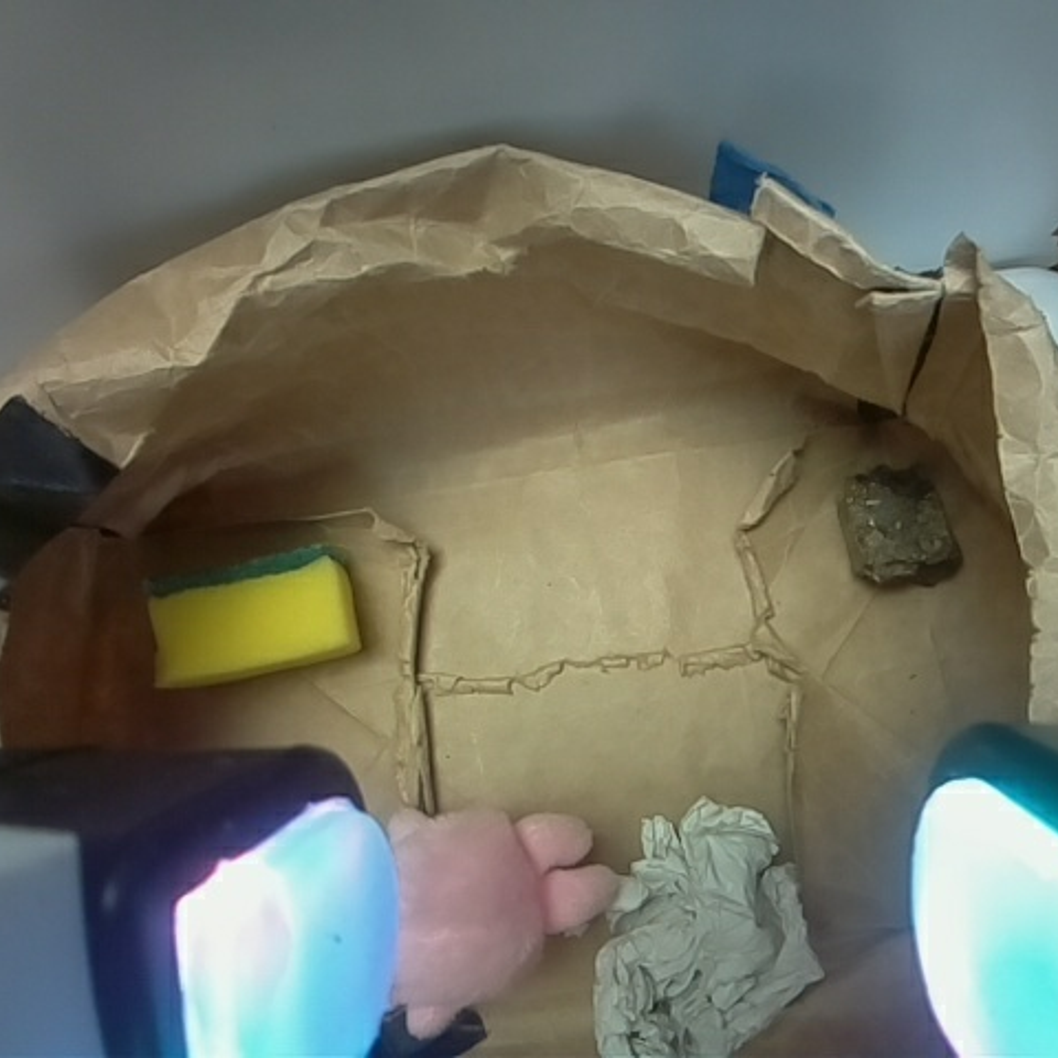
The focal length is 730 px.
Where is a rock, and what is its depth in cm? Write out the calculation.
Position in the image: (898, 525)
Edge pixels: (848, 544), (944, 512)
Size in the image = sqrt((944 - 848)^2 + (544 - 512)^2) = 101 px
Real size ≈ 2.7 cm
Distance = focal length * real size / size in the image = 730 * 2.7 / 101 = 19.5 cm
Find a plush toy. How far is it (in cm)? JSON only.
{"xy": [486, 895], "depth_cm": 16.5}
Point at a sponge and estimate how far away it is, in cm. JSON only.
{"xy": [250, 618], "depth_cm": 19.3}
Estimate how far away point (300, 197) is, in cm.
15.0
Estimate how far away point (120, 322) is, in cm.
13.1
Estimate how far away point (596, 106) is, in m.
0.14
